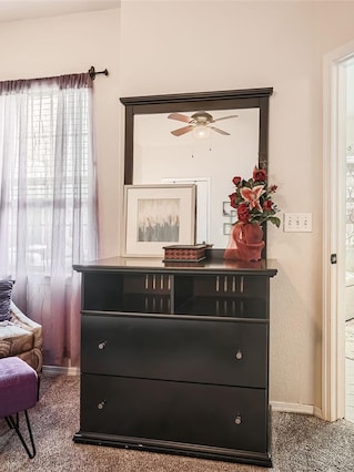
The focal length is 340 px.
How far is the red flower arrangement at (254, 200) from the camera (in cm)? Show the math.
Edge pixels: (256, 166), (256, 223)
Actual size: about 33.7 cm
Size in pixels = 223 - 166 = 57 px
Distance = focal length * actual size / size in pixels = 340 * 33.7 / 57 = 201.0 cm
